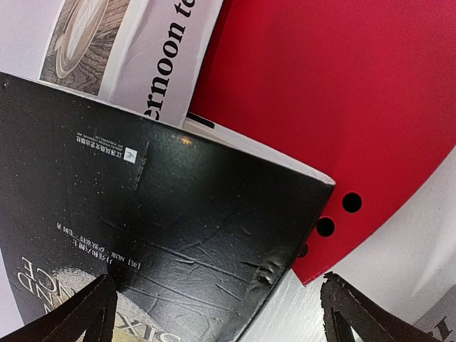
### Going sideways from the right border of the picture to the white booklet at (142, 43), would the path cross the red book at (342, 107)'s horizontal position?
Yes

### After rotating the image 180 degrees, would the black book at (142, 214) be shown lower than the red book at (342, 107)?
No

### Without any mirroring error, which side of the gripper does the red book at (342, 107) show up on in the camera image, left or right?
Right

